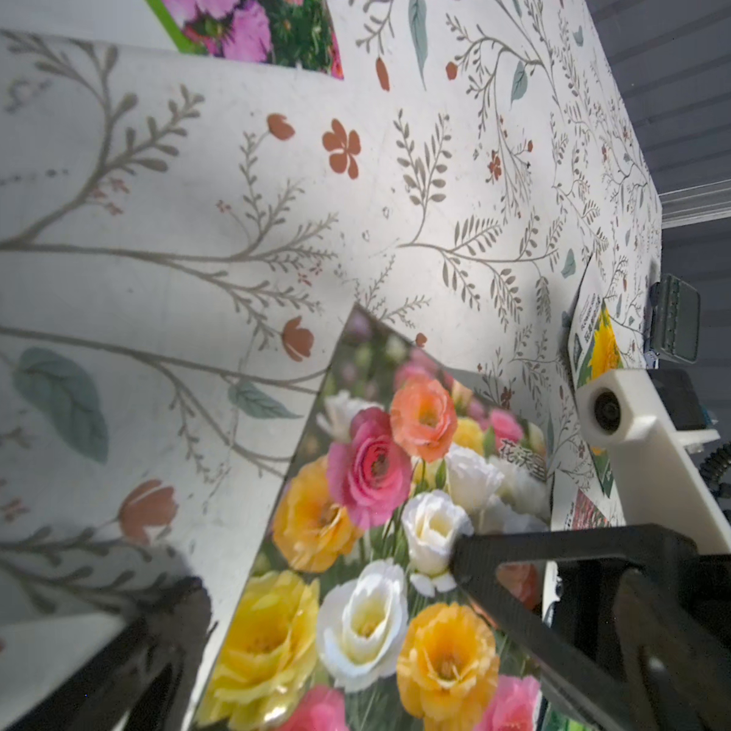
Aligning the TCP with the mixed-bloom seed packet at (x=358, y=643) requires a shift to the left.
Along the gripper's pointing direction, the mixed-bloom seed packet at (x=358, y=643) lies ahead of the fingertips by 1.6 cm.
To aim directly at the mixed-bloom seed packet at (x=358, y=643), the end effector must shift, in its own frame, down.
